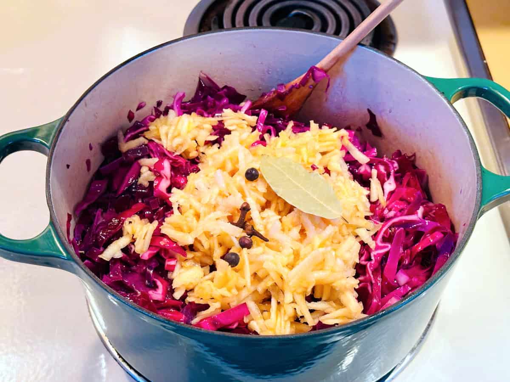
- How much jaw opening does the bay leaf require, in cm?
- 2.4 cm.
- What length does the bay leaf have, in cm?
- 6.1 cm.
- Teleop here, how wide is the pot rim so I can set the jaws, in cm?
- 22.2 cm.
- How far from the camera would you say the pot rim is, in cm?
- 35.9 cm.
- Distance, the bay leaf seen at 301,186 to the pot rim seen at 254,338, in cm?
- 13.4 cm.
